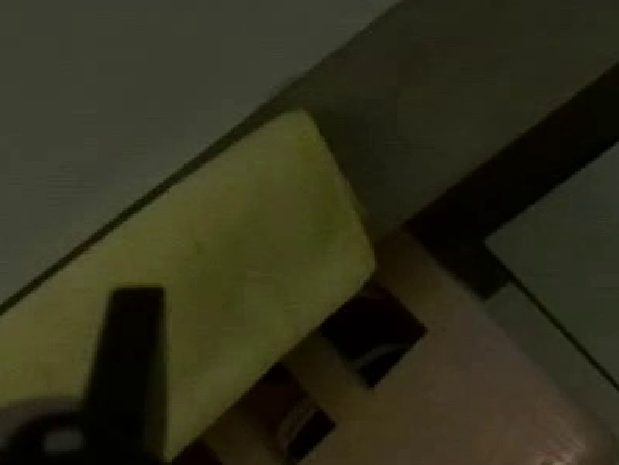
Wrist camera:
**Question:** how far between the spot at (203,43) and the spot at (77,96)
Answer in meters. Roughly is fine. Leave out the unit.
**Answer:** 0.05

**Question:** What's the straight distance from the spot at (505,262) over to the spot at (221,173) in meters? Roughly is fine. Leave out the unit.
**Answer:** 1.55

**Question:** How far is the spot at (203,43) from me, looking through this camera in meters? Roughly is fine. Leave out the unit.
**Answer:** 0.41

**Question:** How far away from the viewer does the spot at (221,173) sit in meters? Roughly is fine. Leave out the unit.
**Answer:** 0.44

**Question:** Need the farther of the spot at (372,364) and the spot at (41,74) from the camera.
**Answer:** spot at (372,364)

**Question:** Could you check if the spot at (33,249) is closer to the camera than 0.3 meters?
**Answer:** nope

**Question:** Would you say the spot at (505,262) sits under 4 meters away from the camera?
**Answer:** yep

